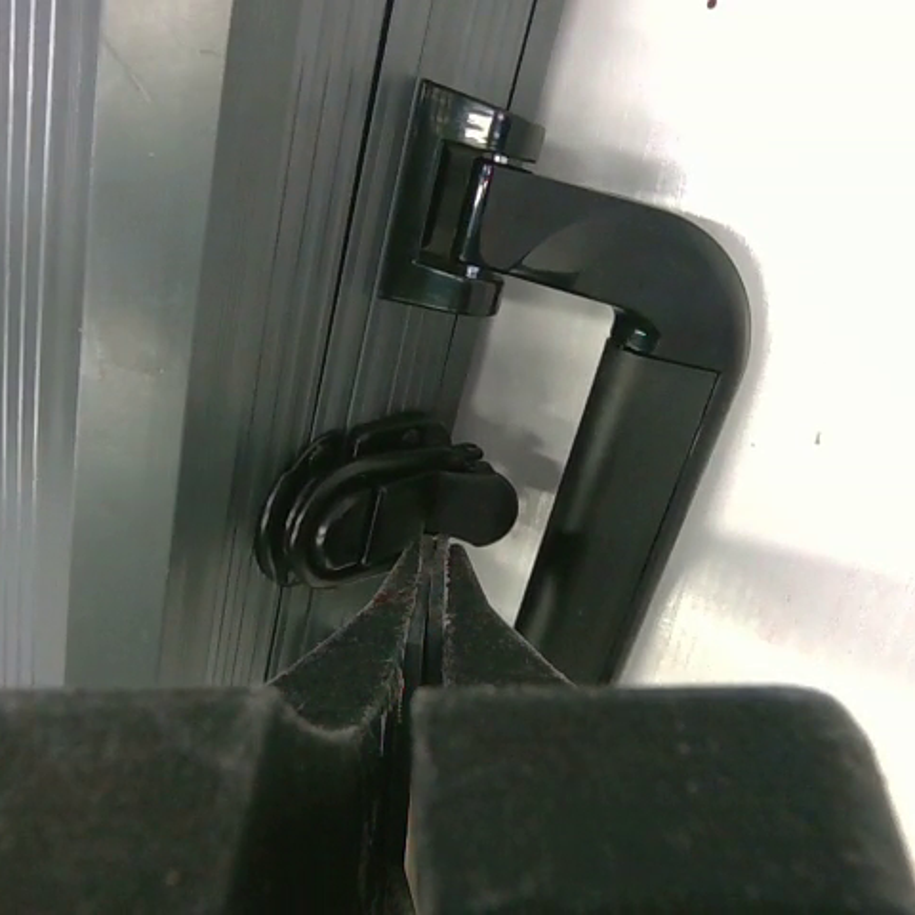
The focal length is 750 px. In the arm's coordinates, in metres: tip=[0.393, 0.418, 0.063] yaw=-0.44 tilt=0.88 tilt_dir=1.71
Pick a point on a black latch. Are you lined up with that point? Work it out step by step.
Black latch: at (380, 485)
Where the gripper would land, going straight down: (562, 506)
Offset right in the picture ≈ -0.016 m
Offset up in the picture ≈ 0.013 m
Picture right, in the arm's axes = (cos(yaw), sin(yaw)) = (cos(-0.44), sin(-0.44)) = (0.905, -0.426)
Picture up, in the arm's axes = (-sin(yaw), cos(yaw)) = (0.426, 0.905)
Move = offset right × picture right + offset up × picture up = -0.016 × (0.905, -0.426) + 0.013 × (0.426, 0.905) = (-0.009, 0.019) m
Target = tip + move = (0.393, 0.418) + (-0.009, 0.019) = (0.384, 0.437) m
Distance to move = √((-0.009)² + 0.019²) = 0.021 m
Lined up (within 0.02 m)? 0.021 ≥ 0.02, so no
